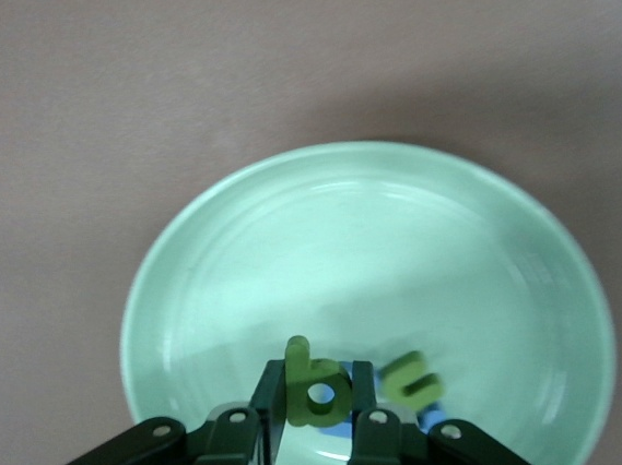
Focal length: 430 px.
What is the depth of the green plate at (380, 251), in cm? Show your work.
True size ≈ 18.2 cm
Opposite edges: (142, 263), (612, 333)
Size in pixels = √((612 - 142)² + (333 - 263)²) = 475 px
Depth = focal length · true size / size in pixels = 430 · 18.2 / 475 = 16.5 cm
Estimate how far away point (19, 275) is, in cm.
19.9
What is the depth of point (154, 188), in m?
0.184
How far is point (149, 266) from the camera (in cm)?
16.4
